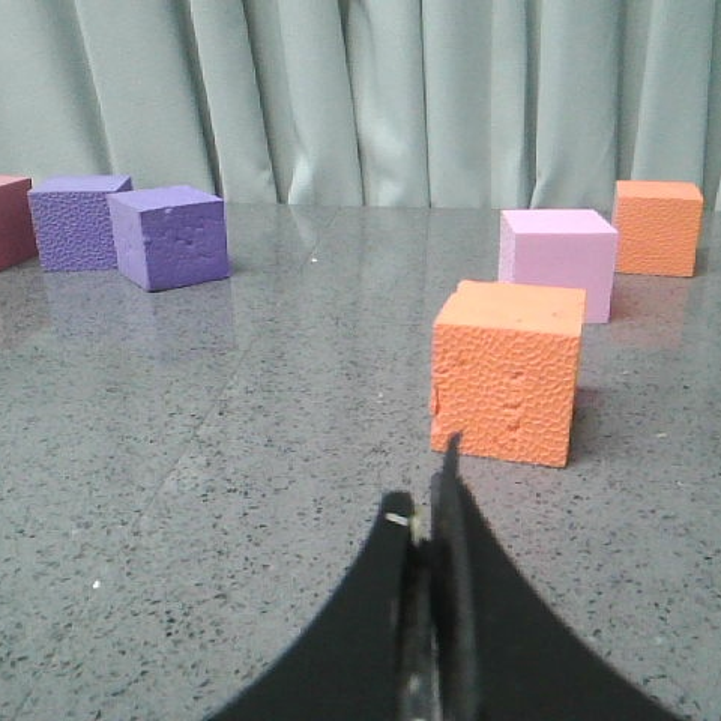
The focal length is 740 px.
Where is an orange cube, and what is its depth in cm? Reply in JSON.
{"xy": [506, 338], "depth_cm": 29.5}
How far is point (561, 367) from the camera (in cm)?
29.4
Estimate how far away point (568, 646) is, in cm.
7.2
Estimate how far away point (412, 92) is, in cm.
73.0
